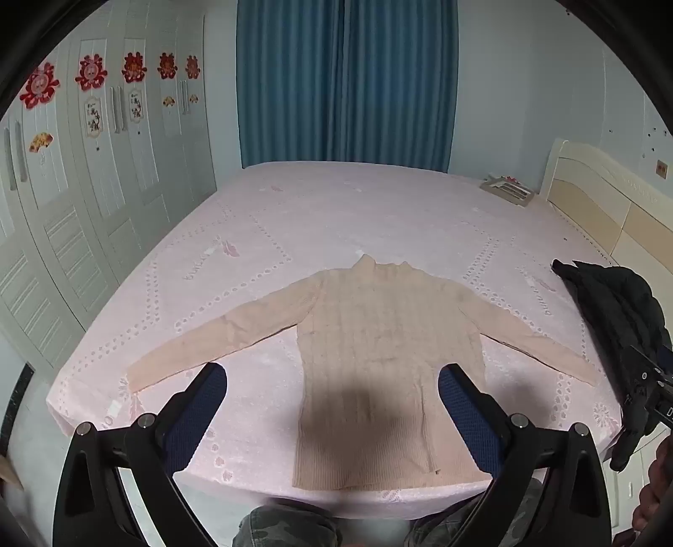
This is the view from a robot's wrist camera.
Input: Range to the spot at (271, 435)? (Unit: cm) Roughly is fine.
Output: Maybe 33 cm.
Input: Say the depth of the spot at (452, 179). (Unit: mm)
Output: 1439 mm or so.
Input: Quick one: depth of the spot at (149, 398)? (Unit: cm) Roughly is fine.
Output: Depth: 35 cm.
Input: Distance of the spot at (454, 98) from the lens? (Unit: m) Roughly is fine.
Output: Looks like 1.53 m.
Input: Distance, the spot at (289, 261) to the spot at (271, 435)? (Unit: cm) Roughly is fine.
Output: Around 45 cm, point to point.
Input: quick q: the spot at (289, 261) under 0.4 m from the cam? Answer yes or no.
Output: No
